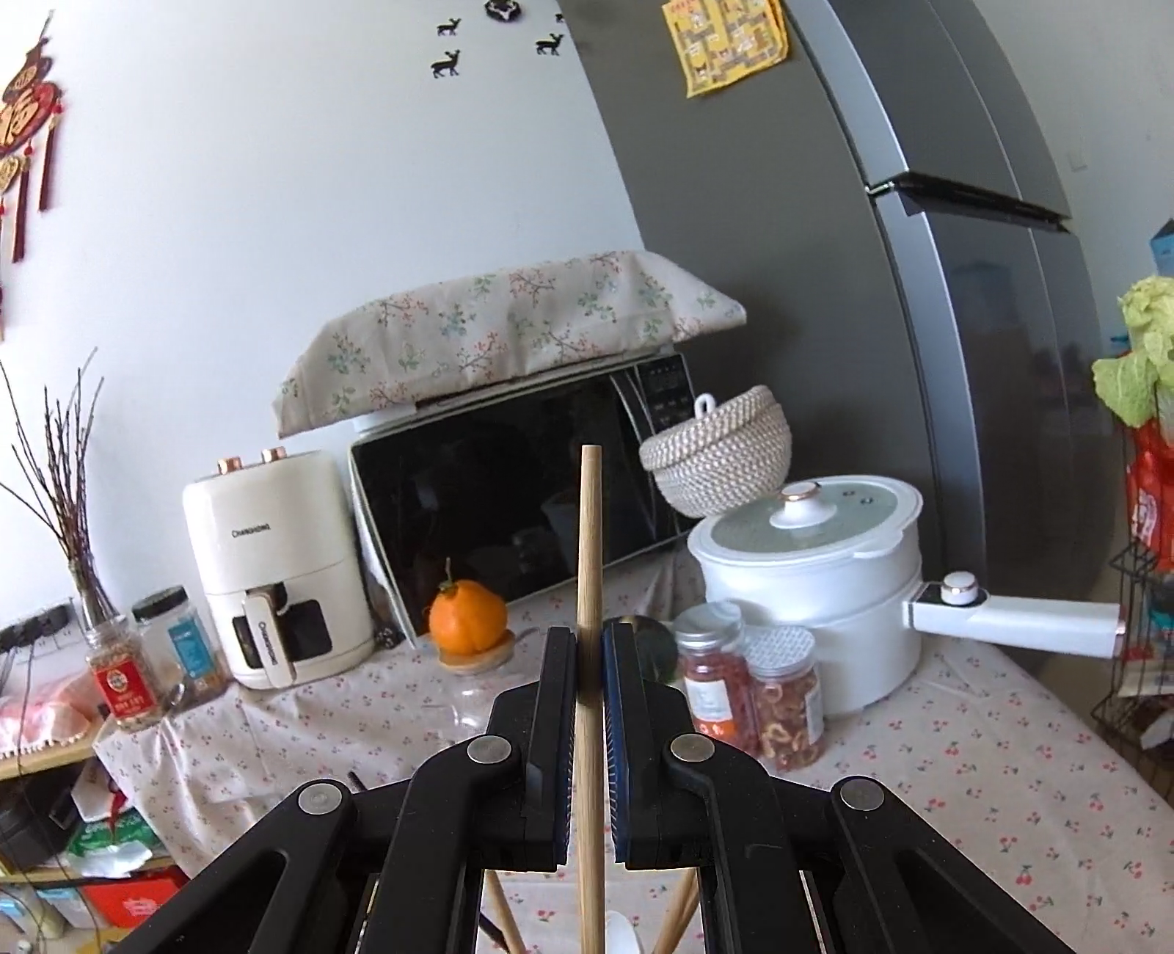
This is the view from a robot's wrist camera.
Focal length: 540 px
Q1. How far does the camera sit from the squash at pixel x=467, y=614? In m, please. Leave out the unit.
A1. 0.509

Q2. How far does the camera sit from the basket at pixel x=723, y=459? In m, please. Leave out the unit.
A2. 0.540

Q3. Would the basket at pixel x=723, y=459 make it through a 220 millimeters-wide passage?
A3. Yes.

